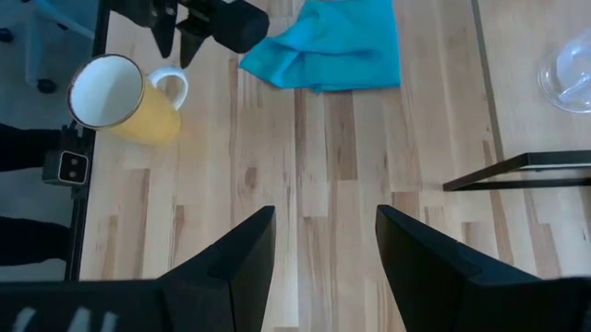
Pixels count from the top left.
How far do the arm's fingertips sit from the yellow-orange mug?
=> ~0.381 m
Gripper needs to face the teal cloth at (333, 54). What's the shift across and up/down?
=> Right 0.037 m, up 0.055 m
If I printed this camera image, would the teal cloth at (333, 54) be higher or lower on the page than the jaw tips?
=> Higher
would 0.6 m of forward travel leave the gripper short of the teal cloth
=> No
